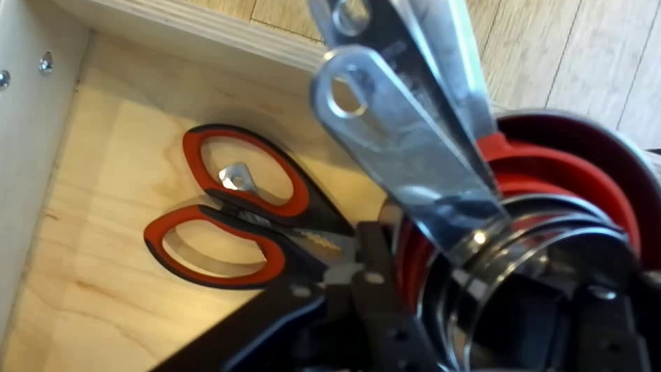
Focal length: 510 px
depth to the measuring spoons seen at (455, 205): 13.7 centimeters
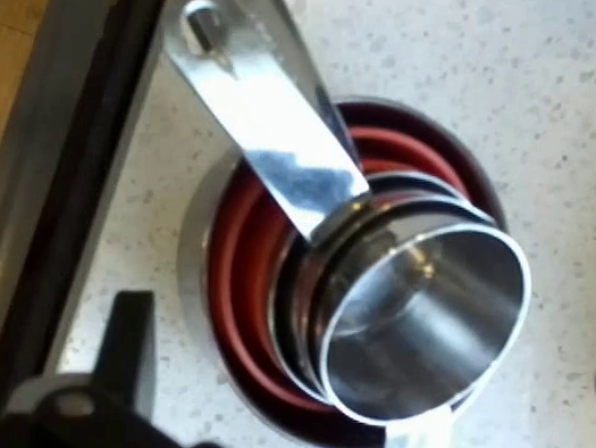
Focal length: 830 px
depth to the riveted handle seen at (270, 108): 17.6 centimeters
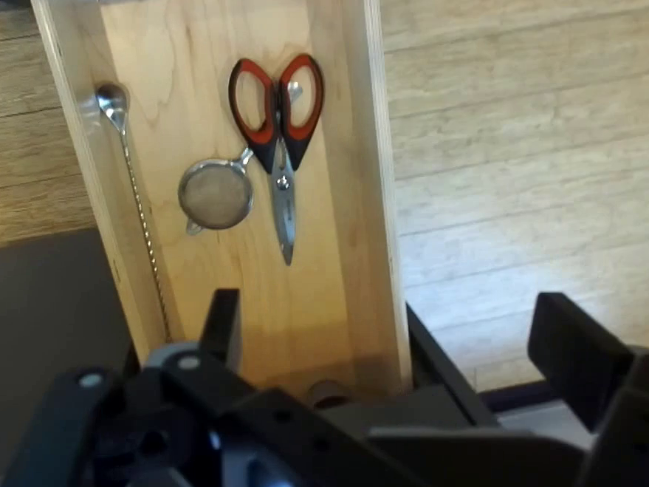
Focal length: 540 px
depth to the small strainer seen at (215, 195): 55.9 centimeters
